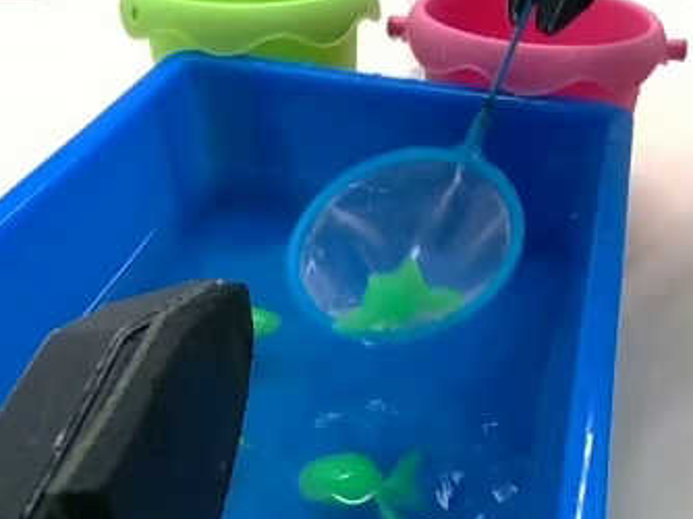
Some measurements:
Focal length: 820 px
Operator: Any idea how far the spot at x=598, y=146 is from the spot at x=156, y=123? Report lengths in m. Number only.
Robot: 0.167
Operator: Any idea how far the spot at x=677, y=422 is from the spot at x=32, y=268? Report lengths in m. Number only.
Robot: 0.218
Operator: Any idea how far the spot at x=46, y=374 is from the spot at x=250, y=50? Report lengths in m. Number only.
Robot: 0.299
Operator: Estimate depth: the spot at x=46, y=374. Report lengths in m. Number only.
Robot: 0.070
Operator: Can you tell how far the spot at x=393, y=476 is from the camera? Report lengths in m. Number only.
Robot: 0.235
Operator: Less than 0.17 m from the camera: is that where the spot at x=156, y=123 is? Yes or no?
Robot: no
Operator: Say the depth of the spot at x=250, y=50. Report lengths in m. Number only.
Robot: 0.352
Operator: Along the viewing direction, how far away is the spot at x=32, y=268? Report lengths in m. Number only.
Robot: 0.268
